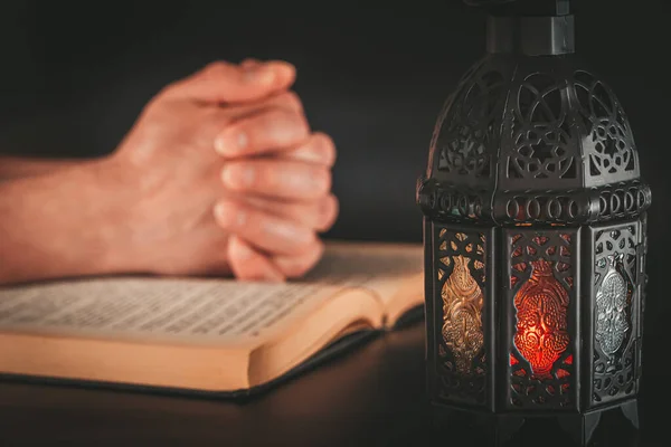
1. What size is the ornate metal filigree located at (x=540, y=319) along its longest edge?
3.7 in
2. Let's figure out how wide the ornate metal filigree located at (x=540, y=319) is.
1.2 in
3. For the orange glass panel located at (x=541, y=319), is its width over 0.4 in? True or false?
true
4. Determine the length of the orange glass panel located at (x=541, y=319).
2.5 in
